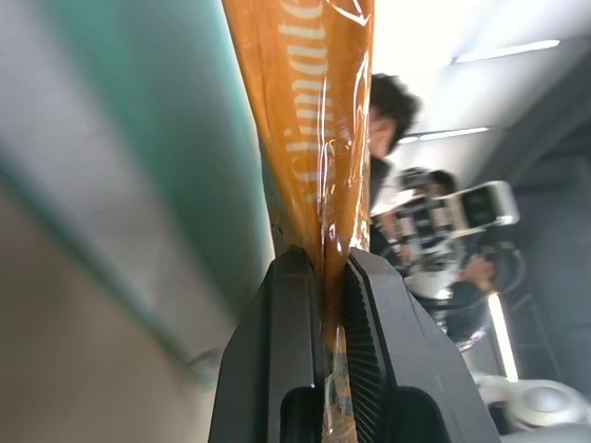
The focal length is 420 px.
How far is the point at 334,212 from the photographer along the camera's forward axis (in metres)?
0.086

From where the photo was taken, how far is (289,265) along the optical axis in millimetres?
82

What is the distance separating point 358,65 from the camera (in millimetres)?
81

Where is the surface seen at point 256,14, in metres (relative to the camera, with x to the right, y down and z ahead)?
(-0.007, -0.038, 0.076)

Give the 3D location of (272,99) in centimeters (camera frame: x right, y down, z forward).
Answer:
(-0.4, -2.3, 8.0)

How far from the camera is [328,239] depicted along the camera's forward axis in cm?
8.6

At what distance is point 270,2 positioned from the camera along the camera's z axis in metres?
0.075

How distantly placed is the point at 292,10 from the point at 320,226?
0.041 metres

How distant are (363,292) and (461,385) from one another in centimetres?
2.2

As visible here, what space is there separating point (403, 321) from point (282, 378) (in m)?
0.022

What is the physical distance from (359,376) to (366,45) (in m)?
0.062

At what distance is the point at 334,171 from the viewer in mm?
84

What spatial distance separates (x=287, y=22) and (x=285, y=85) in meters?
0.011

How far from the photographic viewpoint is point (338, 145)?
3.25 inches

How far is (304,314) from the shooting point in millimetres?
71

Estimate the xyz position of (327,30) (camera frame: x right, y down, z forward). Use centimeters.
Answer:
(0.6, -3.6, 7.8)

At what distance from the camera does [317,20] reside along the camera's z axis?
7.7 cm
